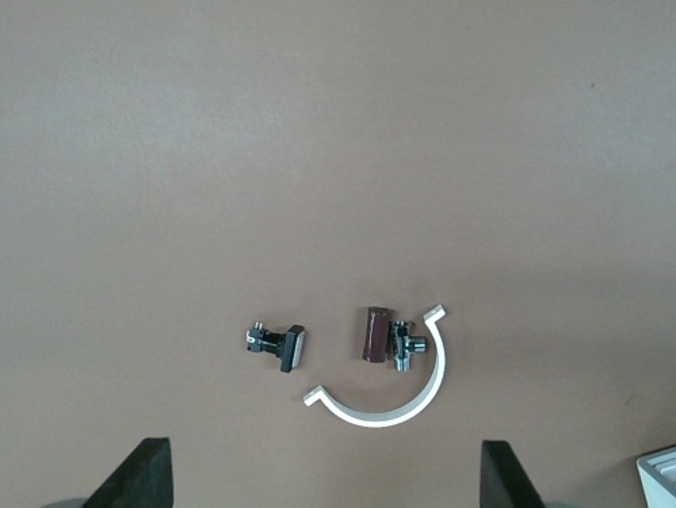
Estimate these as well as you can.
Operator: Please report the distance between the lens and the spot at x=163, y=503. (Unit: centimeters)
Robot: 14.6
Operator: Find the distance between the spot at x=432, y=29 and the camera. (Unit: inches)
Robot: 23.0
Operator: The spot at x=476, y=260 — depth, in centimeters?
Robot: 61.5
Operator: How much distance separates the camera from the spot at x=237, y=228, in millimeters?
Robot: 616
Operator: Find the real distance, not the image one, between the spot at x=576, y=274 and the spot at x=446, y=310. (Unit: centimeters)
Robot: 16.1
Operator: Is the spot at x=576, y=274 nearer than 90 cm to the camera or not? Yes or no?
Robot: yes
